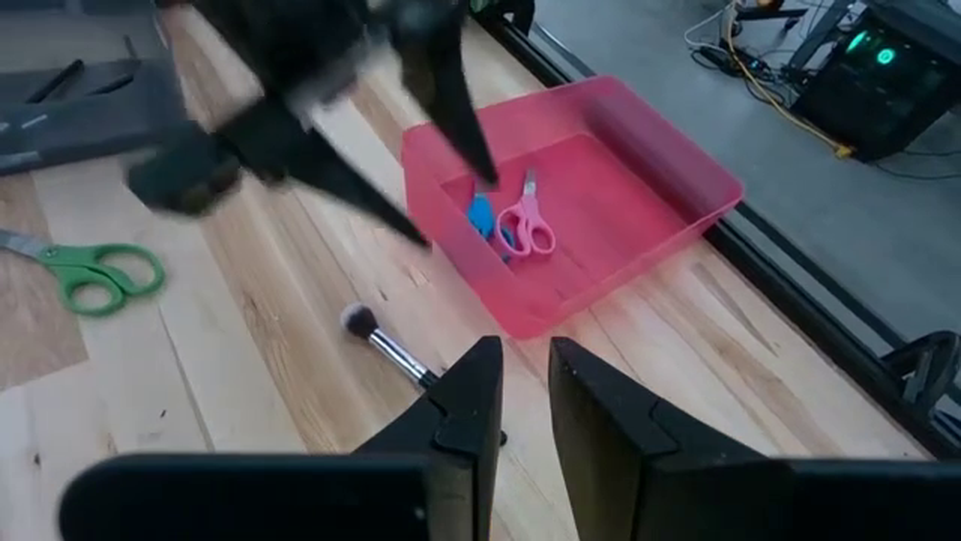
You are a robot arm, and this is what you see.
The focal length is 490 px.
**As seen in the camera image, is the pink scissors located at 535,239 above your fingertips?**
yes

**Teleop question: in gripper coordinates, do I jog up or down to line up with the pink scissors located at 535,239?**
down

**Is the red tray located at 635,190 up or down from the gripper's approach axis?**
down

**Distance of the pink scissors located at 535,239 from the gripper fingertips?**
approx 32.6cm

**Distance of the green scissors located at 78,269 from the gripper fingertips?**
approx 35.6cm

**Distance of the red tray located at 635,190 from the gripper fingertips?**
approx 43.3cm

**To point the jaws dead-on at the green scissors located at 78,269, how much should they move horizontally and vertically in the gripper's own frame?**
left 28.2cm, then down 5.7cm

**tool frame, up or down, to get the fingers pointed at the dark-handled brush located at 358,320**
down

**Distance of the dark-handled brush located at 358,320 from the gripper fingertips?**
approx 24.7cm

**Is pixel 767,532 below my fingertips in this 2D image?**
yes

